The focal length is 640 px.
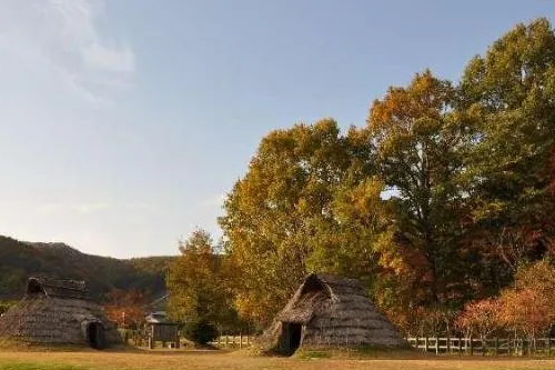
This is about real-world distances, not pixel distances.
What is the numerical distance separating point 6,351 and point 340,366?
759 inches

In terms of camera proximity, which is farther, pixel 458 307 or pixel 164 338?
pixel 164 338

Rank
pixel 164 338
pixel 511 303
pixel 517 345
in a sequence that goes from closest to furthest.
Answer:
pixel 511 303 → pixel 517 345 → pixel 164 338

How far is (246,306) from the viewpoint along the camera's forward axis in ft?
141

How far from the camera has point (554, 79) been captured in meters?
43.2

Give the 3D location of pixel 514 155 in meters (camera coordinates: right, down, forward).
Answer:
(15.52, -1.95, 41.97)

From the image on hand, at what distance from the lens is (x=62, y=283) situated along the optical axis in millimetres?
41710

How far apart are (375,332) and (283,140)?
18.6 m

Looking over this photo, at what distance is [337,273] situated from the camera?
128ft

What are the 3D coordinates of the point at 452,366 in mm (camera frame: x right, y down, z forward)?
(6933, 7169, 24971)

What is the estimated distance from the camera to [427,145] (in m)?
45.0

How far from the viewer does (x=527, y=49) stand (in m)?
45.2

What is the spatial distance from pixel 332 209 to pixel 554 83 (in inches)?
674

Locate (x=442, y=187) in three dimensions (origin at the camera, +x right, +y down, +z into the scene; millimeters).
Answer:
(11013, 160, 42803)

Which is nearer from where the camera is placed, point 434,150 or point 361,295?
point 361,295

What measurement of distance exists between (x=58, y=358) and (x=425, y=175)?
27579 mm

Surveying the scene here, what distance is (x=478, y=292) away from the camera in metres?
42.2

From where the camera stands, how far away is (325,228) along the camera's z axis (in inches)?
1613

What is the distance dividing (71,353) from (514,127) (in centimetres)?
3061

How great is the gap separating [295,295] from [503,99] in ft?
77.5

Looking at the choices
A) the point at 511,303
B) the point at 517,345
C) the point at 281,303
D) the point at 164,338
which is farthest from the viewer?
the point at 164,338

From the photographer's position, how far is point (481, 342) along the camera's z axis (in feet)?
123

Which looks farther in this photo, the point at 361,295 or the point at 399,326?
the point at 399,326
